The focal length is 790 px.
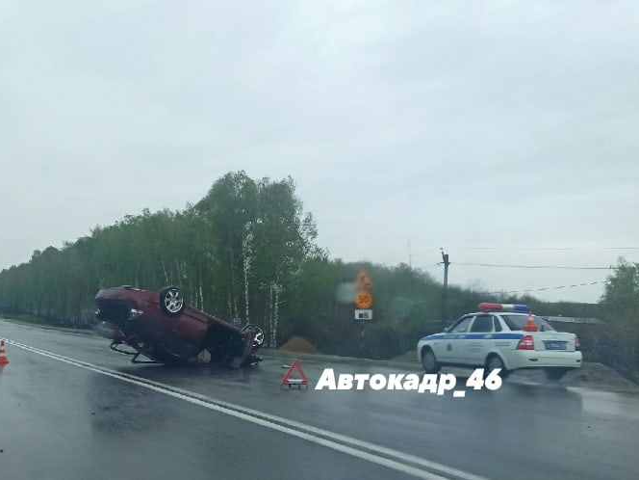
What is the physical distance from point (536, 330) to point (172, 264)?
2053 inches

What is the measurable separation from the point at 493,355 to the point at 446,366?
3.58 metres

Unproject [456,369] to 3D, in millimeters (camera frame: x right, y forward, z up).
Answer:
(3799, 21730, -3589)

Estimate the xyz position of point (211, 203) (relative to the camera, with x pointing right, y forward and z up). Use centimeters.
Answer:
(-744, 5446, 248)

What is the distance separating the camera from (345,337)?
4941 centimetres

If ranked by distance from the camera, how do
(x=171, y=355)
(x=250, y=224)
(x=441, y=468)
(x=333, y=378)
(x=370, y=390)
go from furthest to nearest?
(x=250, y=224) > (x=171, y=355) > (x=333, y=378) > (x=370, y=390) > (x=441, y=468)

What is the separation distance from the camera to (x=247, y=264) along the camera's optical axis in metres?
52.2

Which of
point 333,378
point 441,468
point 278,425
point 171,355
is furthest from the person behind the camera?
point 171,355

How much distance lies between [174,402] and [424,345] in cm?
812

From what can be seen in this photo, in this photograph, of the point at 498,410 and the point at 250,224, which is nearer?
the point at 498,410

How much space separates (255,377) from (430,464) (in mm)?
11168

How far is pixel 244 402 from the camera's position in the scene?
521 inches

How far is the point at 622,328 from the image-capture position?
99.0 ft

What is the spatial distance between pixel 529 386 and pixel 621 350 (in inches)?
580

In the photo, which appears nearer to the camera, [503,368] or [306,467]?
[306,467]

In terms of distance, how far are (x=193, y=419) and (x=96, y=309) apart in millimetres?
11292

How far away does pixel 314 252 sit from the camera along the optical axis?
54792 millimetres

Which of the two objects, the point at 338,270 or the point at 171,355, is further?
the point at 338,270

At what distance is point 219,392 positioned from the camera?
48.6 ft

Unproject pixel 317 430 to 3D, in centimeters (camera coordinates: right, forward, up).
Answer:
(-3, 1012, -244)

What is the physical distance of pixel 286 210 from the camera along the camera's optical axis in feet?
176

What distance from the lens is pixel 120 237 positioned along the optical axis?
74529 millimetres

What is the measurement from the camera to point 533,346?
1610cm
